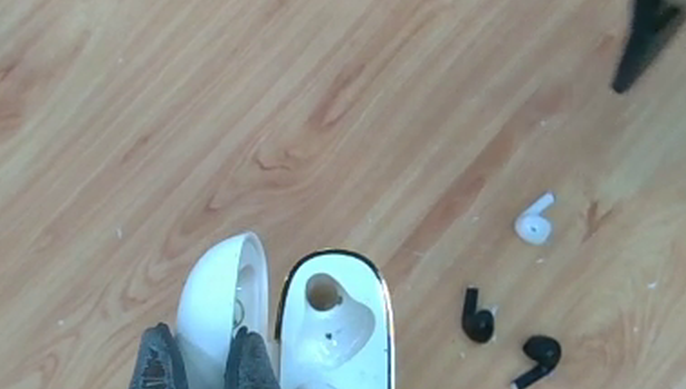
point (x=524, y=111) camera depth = 18.5 inches.
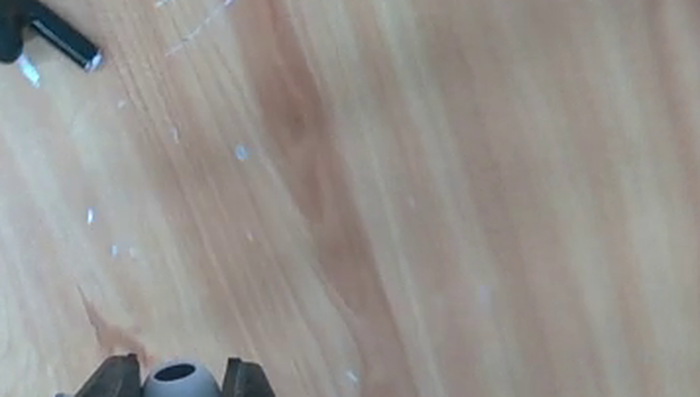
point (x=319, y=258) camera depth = 8.6 inches.
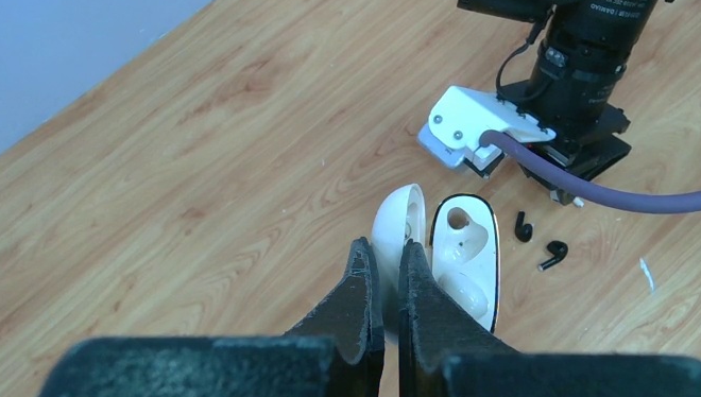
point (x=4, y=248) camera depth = 20.9 inches.
